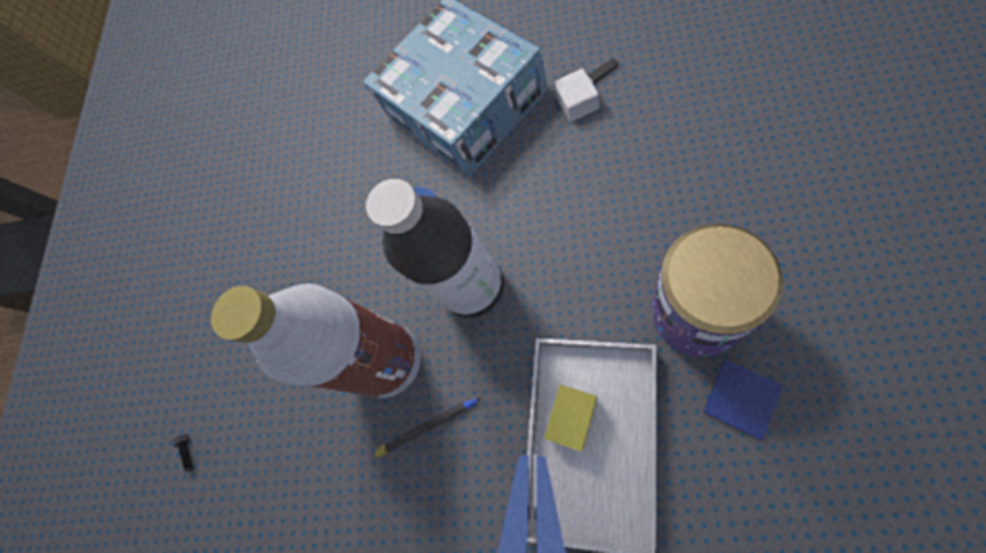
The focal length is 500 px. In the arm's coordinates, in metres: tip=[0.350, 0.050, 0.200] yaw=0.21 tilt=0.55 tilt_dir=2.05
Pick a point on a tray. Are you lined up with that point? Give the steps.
Tray: pixel (614, 447)
Spot straight below the gripper: (577, 445)
Offset right in the picture ≈ 0.027 m
Offset up in the picture ≈ -0.002 m
Picture right, in the arm's axes = (cos(yaw), sin(yaw)) = (cos(0.21), sin(0.21)) = (0.978, 0.208)
Picture up, in the arm's axes = (-sin(yaw), cos(yaw)) = (-0.208, 0.978)
Move = offset right × picture right + offset up × picture up = 0.027 × (0.978, 0.208) + (-0.002) × (-0.208, 0.978) = (0.027, 0.004) m
Target = tip + move = (0.350, 0.050) + (0.027, 0.004) = (0.377, 0.054) m
Distance to move = √(0.027² + 0.004²) = 0.027 m
Lined up (within 0.02 m)? 0.027 ≥ 0.02, so no
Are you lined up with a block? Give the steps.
Block: pixel (570, 418)
Spot straight below the gripper: (577, 445)
Offset right in the picture ≈ -0.005 m
Offset up in the picture ≈ 0.019 m
Picture right, in the arm's axes = (cos(yaw), sin(yaw)) = (cos(0.21), sin(0.21)) = (0.978, 0.208)
Picture up, in the arm's axes = (-sin(yaw), cos(yaw)) = (-0.208, 0.978)
Move = offset right × picture right + offset up × picture up = -0.005 × (0.978, 0.208) + 0.019 × (-0.208, 0.978) = (-0.009, 0.018) m
Target = tip + move = (0.350, 0.050) + (-0.009, 0.018) = (0.341, 0.068) m
Distance to move = √((-0.009)² + 0.018²) = 0.02012 m
Lined up (within 0.02 m)? 0.02012 ≥ 0.02, so no
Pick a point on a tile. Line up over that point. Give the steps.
Tile: pixel (743, 398)
Spot straight below the gripper: (577, 445)
Offset right in the picture ≈ 0.127 m
Offset up in the picture ≈ 0.036 m
Picture right, in the arm's axes = (cos(yaw), sin(yaw)) = (cos(0.21), sin(0.21)) = (0.978, 0.208)
Picture up, in the arm's axes = (-sin(yaw), cos(yaw)) = (-0.208, 0.978)
Move = offset right × picture right + offset up × picture up = 0.127 × (0.978, 0.208) + 0.036 × (-0.208, 0.978) = (0.117, 0.062) m
Target = tip + move = (0.350, 0.050) + (0.117, 0.062) = (0.467, 0.112) m
Distance to move = √(0.117² + 0.062²) = 0.132 m
Lined up before the move (within 0.02 m)? 0.132 ≥ 0.02, so no
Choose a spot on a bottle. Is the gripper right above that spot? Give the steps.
Bottle: pixel (435, 248)
Spot straight below the gripper: (577, 445)
Offset right in the picture ≈ -0.082 m
Offset up in the picture ≈ 0.120 m
Picture right, in the arm's axes = (cos(yaw), sin(yaw)) = (cos(0.21), sin(0.21)) = (0.978, 0.208)
Picture up, in the arm's axes = (-sin(yaw), cos(yaw)) = (-0.208, 0.978)
Move = offset right × picture right + offset up × picture up = -0.082 × (0.978, 0.208) + 0.120 × (-0.208, 0.978) = (-0.105, 0.100) m
Target = tip + move = (0.350, 0.050) + (-0.105, 0.100) = (0.245, 0.150) m
Distance to move = √((-0.105)² + 0.100²) = 0.145 m
Lined up (within 0.02 m)? 0.145 ≥ 0.02, so no
